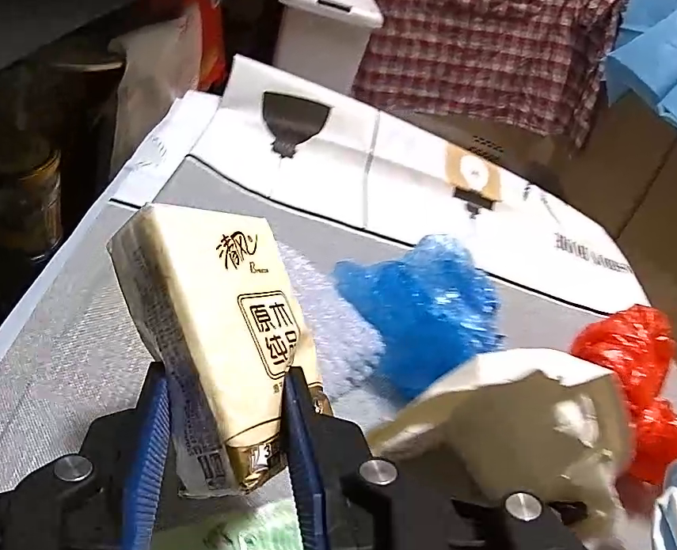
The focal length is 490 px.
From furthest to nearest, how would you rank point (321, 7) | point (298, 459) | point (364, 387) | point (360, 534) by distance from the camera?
1. point (321, 7)
2. point (364, 387)
3. point (298, 459)
4. point (360, 534)

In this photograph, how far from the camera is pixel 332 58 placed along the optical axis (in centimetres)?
87.0

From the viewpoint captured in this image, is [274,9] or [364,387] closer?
[364,387]

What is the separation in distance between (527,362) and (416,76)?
1.061 meters

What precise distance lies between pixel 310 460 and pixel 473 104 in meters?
1.172

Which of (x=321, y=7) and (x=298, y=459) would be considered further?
(x=321, y=7)

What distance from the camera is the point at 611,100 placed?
3.148 feet

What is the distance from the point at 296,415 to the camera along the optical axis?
0.335 feet

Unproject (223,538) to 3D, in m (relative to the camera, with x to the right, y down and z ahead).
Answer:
(-0.035, 0.091, 0.147)

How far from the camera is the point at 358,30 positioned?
0.829 metres

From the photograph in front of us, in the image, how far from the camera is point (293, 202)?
324mm

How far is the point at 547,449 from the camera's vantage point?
169 millimetres

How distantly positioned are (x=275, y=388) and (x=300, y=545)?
7.9 cm

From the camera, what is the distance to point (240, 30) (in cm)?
95.8

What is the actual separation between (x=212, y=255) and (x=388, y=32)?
3.478 feet

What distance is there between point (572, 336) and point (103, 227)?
0.325 metres

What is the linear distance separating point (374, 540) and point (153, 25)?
1.666 ft

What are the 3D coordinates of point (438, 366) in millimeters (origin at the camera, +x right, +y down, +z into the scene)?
(47, 42, 219)

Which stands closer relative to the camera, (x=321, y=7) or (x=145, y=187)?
(x=145, y=187)

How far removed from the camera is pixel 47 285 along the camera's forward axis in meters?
0.207

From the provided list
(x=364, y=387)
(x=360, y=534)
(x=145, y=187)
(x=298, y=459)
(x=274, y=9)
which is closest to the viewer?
(x=360, y=534)

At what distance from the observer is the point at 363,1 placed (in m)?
0.873

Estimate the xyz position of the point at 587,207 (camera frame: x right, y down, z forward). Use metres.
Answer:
(0.598, -0.148, 1.042)
